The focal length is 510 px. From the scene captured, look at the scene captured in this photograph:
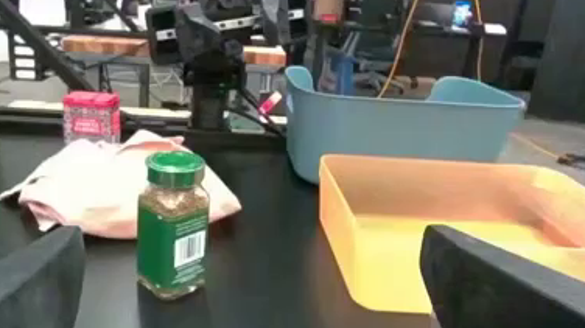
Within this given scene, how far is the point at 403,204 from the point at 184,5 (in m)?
0.321

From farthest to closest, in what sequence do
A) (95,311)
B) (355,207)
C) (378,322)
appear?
(355,207)
(378,322)
(95,311)

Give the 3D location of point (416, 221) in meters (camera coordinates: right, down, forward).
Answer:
(0.127, 0.061, 0.555)

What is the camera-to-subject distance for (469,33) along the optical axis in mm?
4186

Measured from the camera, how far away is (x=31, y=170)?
1.876ft

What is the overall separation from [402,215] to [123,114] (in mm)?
449

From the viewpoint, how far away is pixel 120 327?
1.113 ft

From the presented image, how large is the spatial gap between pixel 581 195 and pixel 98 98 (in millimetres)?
543

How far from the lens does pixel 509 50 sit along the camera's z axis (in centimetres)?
443.1

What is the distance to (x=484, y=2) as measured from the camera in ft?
14.005

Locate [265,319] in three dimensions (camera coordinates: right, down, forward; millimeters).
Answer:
(-21, 115, 371)

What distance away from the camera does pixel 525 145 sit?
3.757 metres

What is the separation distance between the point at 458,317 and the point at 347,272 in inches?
13.14

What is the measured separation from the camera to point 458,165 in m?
0.563

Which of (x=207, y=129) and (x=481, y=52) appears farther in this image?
(x=481, y=52)

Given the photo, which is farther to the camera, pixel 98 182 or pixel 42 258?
pixel 98 182

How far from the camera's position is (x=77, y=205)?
1.432 ft

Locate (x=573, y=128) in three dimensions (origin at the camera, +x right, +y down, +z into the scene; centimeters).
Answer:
(218.4, -28.1, 432.6)

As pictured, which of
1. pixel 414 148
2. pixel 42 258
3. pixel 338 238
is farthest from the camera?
pixel 414 148

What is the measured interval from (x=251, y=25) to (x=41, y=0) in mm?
2092

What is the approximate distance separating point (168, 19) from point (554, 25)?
426.8cm

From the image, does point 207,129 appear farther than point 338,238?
Yes

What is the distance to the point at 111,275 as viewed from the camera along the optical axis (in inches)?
15.51
